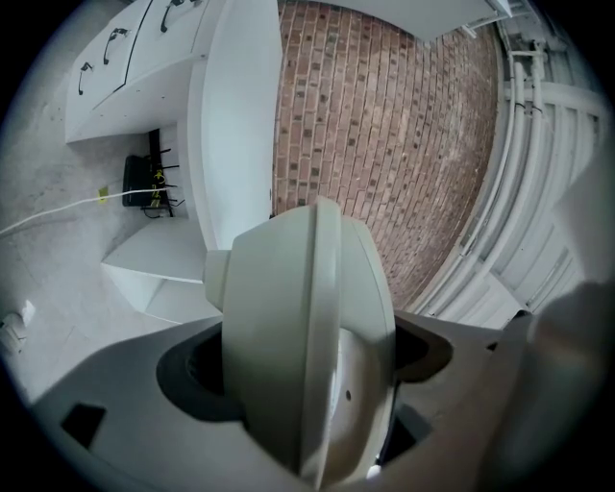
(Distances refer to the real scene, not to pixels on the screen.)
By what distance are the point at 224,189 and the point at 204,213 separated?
0.06 m

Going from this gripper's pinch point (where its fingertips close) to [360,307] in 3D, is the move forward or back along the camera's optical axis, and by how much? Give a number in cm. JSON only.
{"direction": "back", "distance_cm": 4.7}

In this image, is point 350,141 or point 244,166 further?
point 350,141

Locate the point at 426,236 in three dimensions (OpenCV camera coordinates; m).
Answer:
(0.989, -0.057, 1.024)

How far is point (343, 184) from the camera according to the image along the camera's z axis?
0.77 metres

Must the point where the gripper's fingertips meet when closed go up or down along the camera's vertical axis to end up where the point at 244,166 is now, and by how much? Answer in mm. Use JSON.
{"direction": "up", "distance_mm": 232}

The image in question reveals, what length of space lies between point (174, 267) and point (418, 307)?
2.30 metres

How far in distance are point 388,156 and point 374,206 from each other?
1.016 ft

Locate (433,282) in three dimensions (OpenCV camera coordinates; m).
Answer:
(1.459, 0.460, 1.349)

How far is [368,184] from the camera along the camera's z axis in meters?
0.78

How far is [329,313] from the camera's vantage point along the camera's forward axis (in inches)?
2.18

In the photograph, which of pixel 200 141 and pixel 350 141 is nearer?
pixel 200 141

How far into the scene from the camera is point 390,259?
1.13 meters

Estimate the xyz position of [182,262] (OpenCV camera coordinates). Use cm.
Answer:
(-41.1, 6.3, 38.3)

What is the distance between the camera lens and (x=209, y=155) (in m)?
0.15

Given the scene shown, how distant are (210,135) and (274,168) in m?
0.60

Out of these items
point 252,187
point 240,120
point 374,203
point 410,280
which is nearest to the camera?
point 240,120

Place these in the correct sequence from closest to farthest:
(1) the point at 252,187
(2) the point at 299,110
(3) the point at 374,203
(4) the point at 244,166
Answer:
(4) the point at 244,166 → (1) the point at 252,187 → (2) the point at 299,110 → (3) the point at 374,203

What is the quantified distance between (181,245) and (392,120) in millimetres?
1165

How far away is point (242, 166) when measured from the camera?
28.6 cm

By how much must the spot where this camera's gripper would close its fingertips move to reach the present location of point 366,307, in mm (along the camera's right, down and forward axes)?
(20, -23, -47)

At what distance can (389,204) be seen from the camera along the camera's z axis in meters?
0.85

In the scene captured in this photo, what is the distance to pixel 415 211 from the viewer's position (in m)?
0.89

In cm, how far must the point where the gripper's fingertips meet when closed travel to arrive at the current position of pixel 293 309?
5.8

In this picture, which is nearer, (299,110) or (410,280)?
(299,110)

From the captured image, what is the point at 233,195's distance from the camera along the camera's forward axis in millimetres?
262

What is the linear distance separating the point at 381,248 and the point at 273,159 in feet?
3.12
